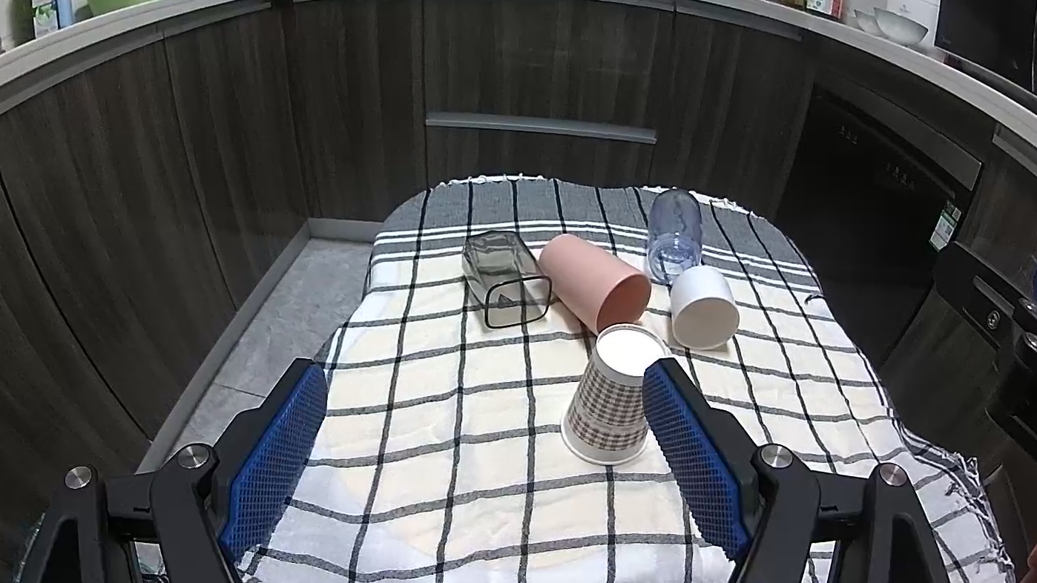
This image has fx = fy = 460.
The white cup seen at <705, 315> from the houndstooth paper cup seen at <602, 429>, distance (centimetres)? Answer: 17.0
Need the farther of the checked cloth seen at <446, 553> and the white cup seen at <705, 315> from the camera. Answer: white cup
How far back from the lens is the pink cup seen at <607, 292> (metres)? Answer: 0.389
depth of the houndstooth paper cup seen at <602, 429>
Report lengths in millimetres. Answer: 297
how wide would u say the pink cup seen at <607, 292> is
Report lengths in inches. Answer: 2.6
